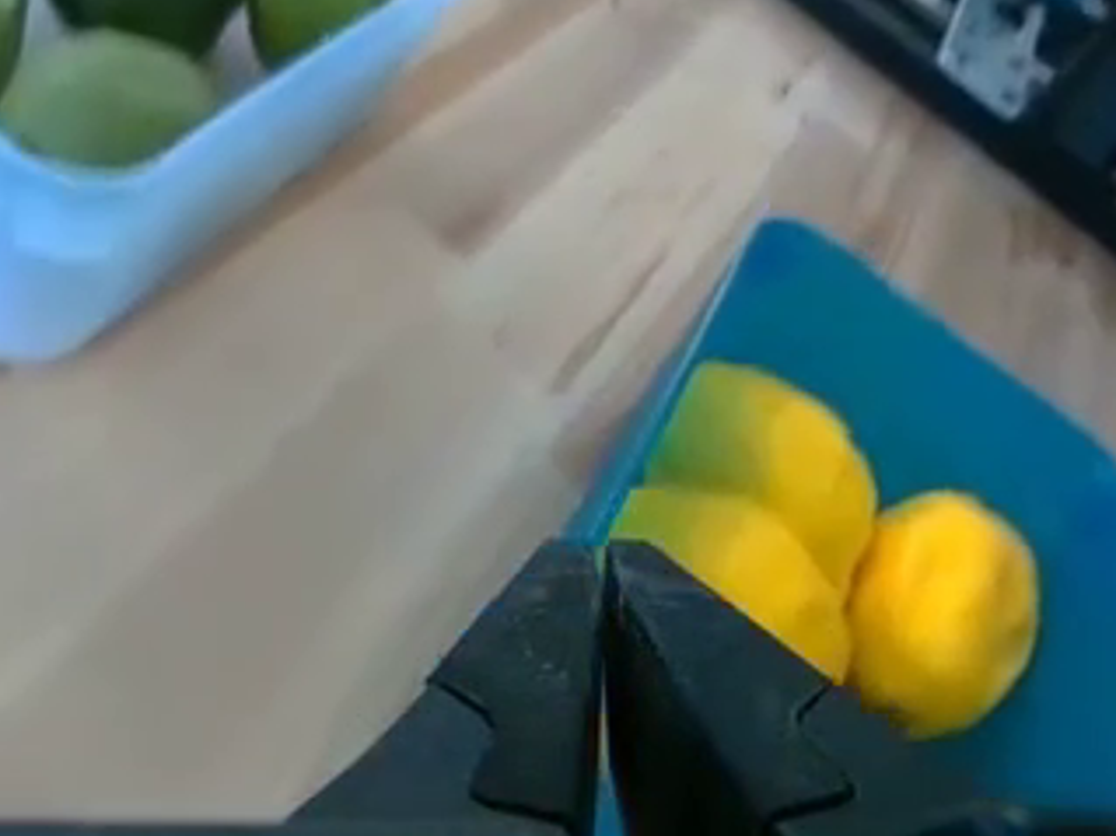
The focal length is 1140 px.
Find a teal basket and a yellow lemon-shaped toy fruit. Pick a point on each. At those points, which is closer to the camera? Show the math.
Teal basket: at (813, 320), depth ≈ 30.6 cm
Yellow lemon-shaped toy fruit: at (757, 442), depth ≈ 26.8 cm
Depths: 26.8 < 30.6
Closer: yellow lemon-shaped toy fruit
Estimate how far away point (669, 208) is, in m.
0.407
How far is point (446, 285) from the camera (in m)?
0.327
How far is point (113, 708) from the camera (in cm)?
21.3
